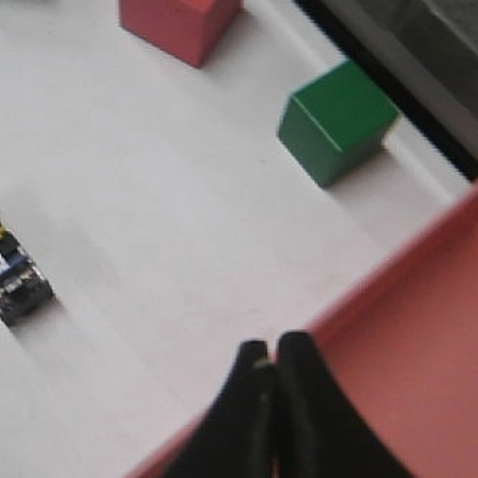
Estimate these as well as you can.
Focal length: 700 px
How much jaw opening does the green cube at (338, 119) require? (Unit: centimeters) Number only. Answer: 6.1
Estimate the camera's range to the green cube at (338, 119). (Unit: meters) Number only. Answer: 0.382
